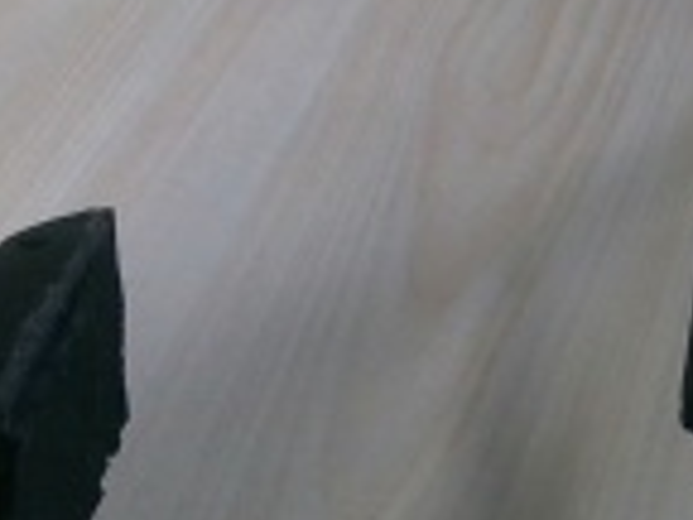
What is the direct line distance between the spot at (565, 65) and the spot at (397, 219) (centimetres)?
5.2
Please identify which of the spot at (421, 329) and the spot at (50, 353) is nearest the camera.
spot at (50, 353)
Looking at this photo, what's the depth of the spot at (281, 291) (centimetres)?
18.1
Depth to the spot at (146, 368), please. Measure in centimetres.
17.2
Camera-to-spot at (397, 219) range (centimetres)?
18.9
What depth would a depth sensor at the camera report for the spot at (565, 65) (centimetres)?
21.0
Report the point-to-point distance between the spot at (50, 353) and the spot at (281, 291). Measure in centimetres.
10.2
